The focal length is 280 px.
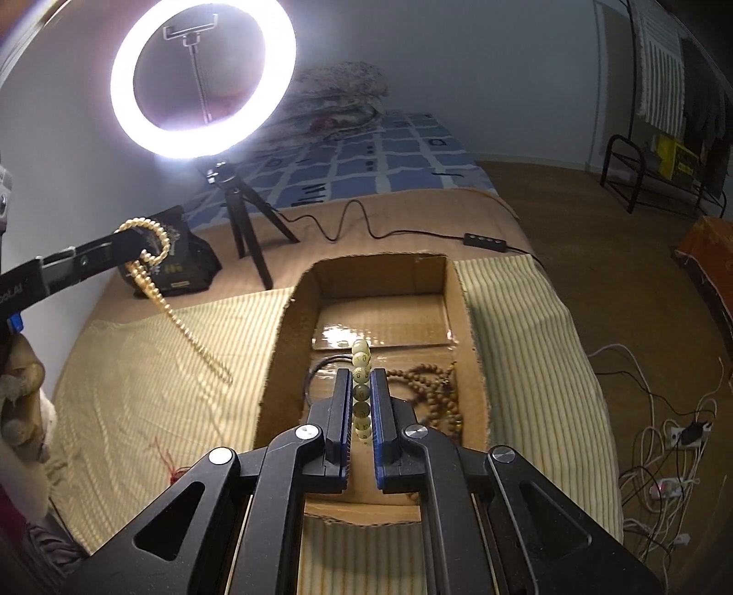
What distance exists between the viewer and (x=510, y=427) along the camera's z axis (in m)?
0.223

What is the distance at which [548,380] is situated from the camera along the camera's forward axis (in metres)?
0.243

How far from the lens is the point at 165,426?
0.892ft

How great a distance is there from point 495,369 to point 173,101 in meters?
0.508

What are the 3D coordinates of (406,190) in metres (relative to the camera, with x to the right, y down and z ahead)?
(0.100, -0.251, 0.581)

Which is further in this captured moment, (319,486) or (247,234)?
(247,234)

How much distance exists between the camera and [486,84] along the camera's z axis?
3.537ft

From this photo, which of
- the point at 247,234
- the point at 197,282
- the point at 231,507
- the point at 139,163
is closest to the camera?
the point at 231,507

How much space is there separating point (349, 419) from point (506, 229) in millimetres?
463

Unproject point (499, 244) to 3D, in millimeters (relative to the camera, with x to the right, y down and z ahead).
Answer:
(213, -92, 392)

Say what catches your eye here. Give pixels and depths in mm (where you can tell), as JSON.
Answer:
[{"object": "thin dark bangle", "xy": [320, 370]}, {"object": "striped cloth", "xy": [151, 366], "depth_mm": 342}, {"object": "long cream pearl necklace", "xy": [146, 283]}, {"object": "open cardboard box", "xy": [472, 329]}, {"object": "pale green bead bracelet", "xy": [361, 366]}, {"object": "ring light", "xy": [201, 78]}]

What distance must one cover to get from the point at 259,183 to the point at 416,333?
73.2cm

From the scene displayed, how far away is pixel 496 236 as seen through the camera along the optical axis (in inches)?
16.51

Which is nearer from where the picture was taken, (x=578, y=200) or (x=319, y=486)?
(x=319, y=486)

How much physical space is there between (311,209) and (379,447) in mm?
555

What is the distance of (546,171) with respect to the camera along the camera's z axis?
51.03 inches

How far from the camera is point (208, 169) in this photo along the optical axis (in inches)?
13.10

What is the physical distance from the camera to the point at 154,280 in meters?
0.446
